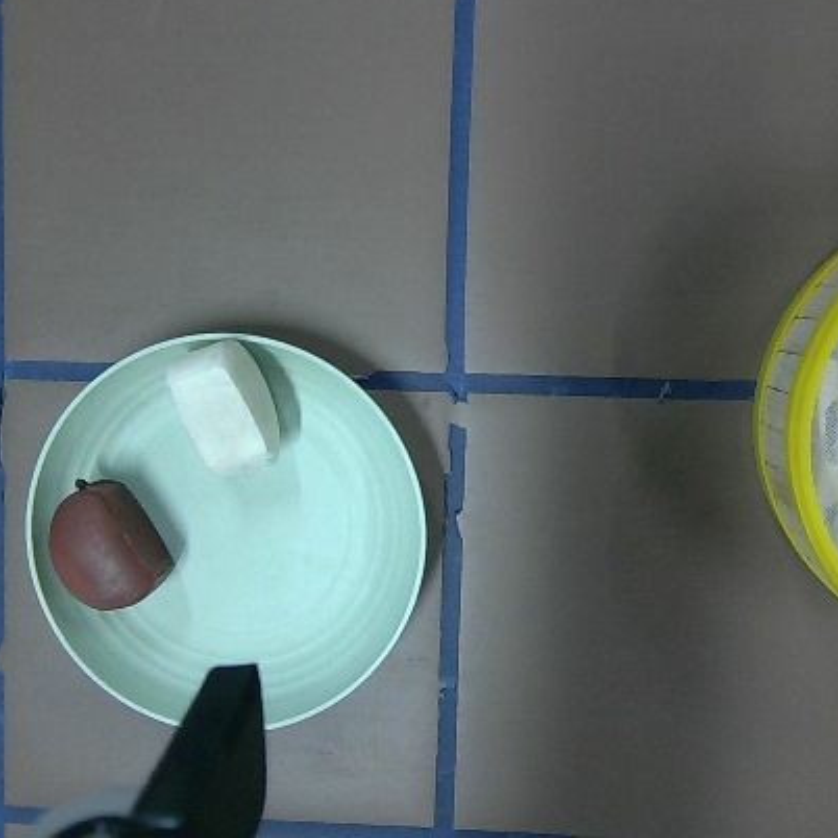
Say someone nudges the brown bun located at <109, 545> straight toward the middle of the picture. Would it slide right or left?
1. left
2. right

2

If you cut the photo in half but wanted to keep the brown bun located at <109, 545>, which half would you keep, right or left?
1. right
2. left

2

